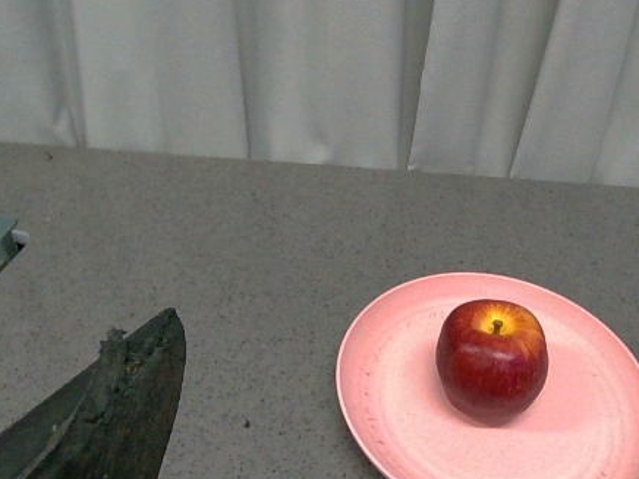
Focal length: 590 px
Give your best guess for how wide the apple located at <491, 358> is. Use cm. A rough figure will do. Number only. 7
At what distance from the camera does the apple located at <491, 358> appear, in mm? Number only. 379
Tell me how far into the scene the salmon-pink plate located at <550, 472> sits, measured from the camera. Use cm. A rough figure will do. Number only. 39
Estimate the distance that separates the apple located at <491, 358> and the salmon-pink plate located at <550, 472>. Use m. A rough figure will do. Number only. 0.09
